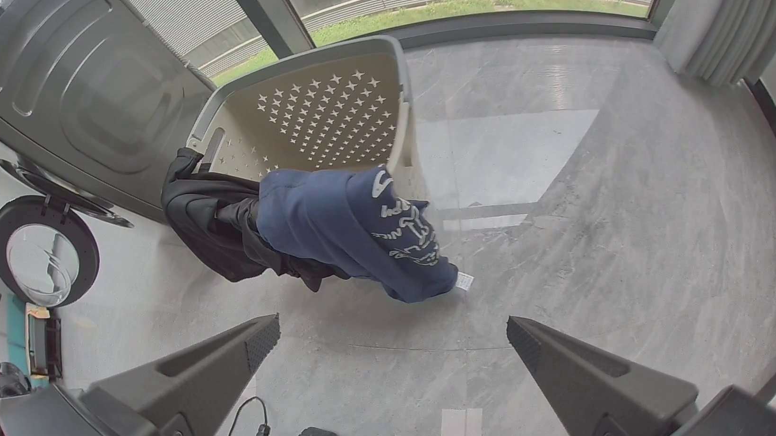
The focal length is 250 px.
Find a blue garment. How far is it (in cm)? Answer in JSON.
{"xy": [346, 219], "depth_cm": 20.9}
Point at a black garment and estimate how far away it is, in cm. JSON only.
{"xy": [211, 209], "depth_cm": 28.8}
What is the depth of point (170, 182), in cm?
29.4
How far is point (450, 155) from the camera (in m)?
0.605
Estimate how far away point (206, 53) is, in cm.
83.1
